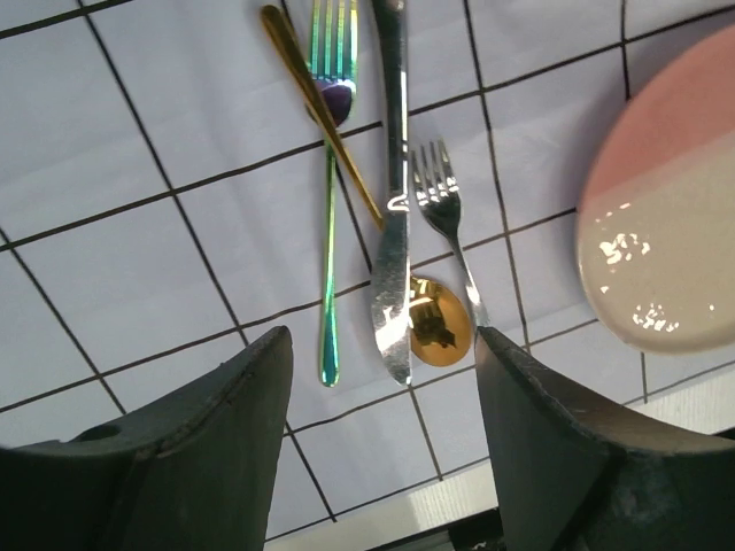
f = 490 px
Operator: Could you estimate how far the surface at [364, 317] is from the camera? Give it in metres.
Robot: I'd say 0.294 metres.
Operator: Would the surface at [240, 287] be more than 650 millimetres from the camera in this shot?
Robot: no
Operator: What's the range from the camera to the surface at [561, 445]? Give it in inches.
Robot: The depth is 2.9 inches.
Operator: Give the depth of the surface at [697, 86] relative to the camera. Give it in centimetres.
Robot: I'd estimate 26.0 centimetres.
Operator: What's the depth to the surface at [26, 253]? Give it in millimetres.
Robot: Looks like 249 millimetres.
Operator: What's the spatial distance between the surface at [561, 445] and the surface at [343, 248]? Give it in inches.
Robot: Just about 8.2 inches.
